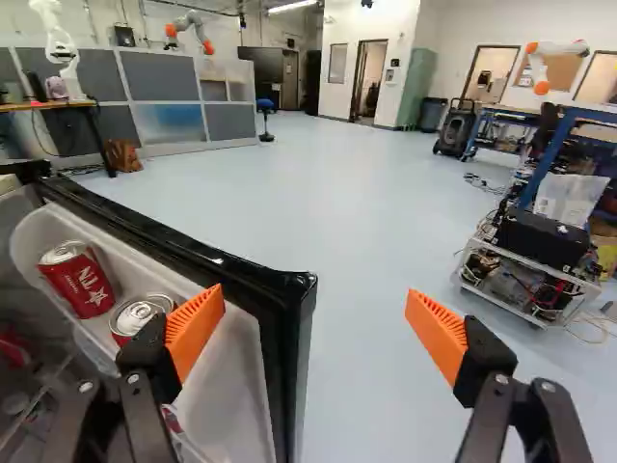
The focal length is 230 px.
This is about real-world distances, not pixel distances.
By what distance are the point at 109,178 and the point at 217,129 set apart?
5.695ft

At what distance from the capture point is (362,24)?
601.8 cm

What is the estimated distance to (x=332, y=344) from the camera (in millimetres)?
1000

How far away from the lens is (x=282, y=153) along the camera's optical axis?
372.0 cm

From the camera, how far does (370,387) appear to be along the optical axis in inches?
33.92

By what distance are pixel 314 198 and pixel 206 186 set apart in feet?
3.81

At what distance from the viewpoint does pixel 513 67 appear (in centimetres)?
484.4

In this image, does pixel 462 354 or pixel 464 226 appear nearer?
pixel 462 354

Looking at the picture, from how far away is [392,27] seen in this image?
5.57 metres

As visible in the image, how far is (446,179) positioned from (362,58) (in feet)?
17.66

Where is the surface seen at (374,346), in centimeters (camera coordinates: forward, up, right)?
(100.5, -46.0, 24.9)

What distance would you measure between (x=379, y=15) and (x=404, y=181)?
18.624ft

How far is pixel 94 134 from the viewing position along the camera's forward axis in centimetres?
236.9

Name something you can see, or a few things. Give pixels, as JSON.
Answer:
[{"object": "cans", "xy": [82, 282]}, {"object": "fridge door", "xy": [294, 328]}]

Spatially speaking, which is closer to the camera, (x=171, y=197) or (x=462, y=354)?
(x=462, y=354)

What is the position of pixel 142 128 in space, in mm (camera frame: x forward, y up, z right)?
(2943, 1463, -2272)

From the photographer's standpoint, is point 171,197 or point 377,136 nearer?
point 171,197

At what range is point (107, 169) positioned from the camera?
2510 millimetres
